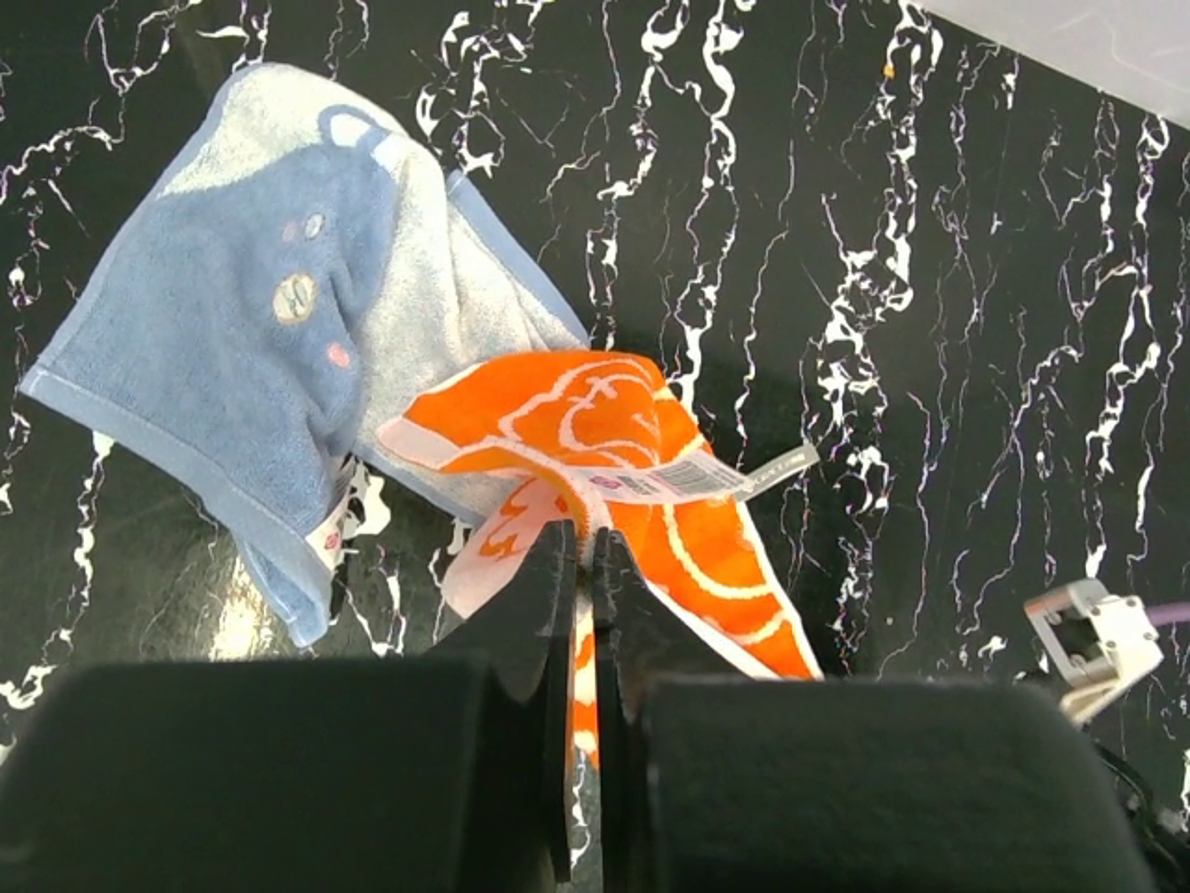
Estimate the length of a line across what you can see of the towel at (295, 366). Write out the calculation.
True size: about 21.2 cm
Endpoints: (187, 484), (465, 181)
Size in the image = sqrt((465 - 187)^2 + (484 - 181)^2) = 411 px
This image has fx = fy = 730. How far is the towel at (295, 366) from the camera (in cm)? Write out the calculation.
Distance from the camera = focal length * true size / size in the image = 730 * 21.2 / 411 = 37.7 cm
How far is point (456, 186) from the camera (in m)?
0.40
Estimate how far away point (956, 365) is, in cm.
47.9
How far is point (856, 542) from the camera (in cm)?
45.0
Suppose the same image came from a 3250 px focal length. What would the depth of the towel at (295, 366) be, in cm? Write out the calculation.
Distance from the camera = focal length * true size / size in the image = 3250 * 21.2 / 411 = 167.6 cm
